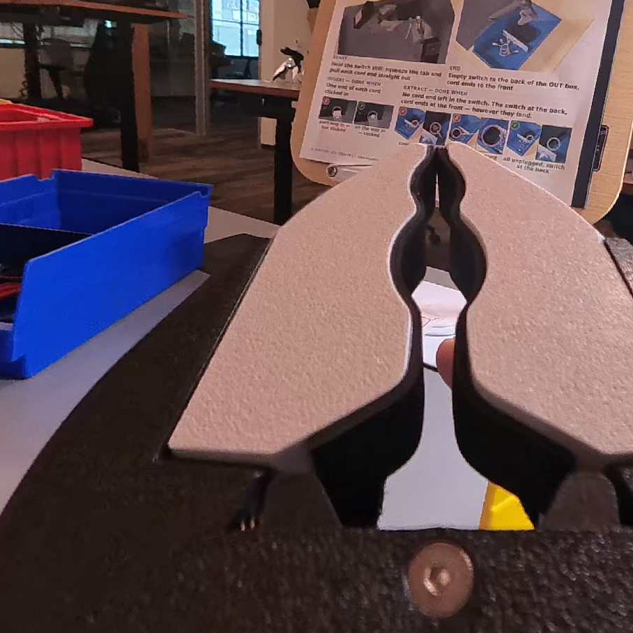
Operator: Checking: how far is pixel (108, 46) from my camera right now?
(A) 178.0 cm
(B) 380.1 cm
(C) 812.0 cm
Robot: (B)
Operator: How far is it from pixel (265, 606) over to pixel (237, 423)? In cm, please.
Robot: 2.2 cm
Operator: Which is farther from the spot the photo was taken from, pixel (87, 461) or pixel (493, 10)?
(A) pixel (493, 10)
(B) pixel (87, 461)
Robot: (A)
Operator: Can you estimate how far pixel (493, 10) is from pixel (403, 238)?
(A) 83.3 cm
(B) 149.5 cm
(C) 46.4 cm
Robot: (C)
